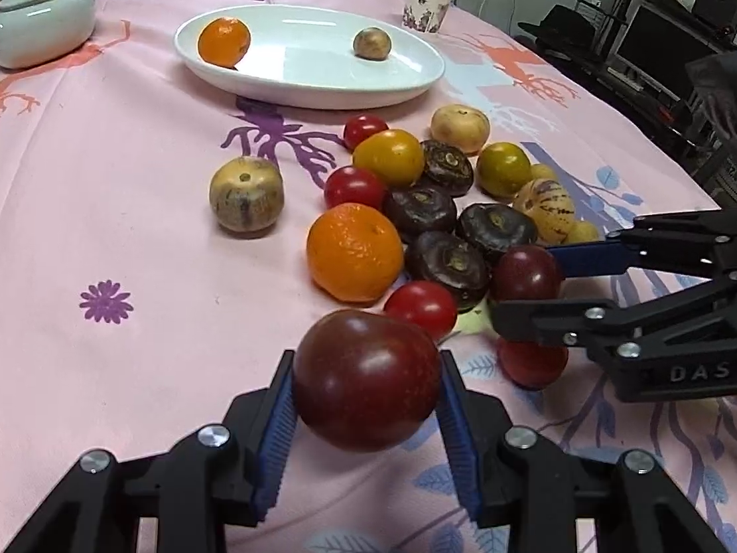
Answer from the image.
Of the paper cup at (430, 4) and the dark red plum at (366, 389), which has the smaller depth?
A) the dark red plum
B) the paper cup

A) the dark red plum

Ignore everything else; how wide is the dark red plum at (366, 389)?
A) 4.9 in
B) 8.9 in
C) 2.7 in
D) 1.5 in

D) 1.5 in

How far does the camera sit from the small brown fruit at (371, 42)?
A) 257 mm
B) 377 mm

B) 377 mm

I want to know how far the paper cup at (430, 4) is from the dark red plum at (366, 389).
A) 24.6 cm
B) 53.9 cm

B) 53.9 cm

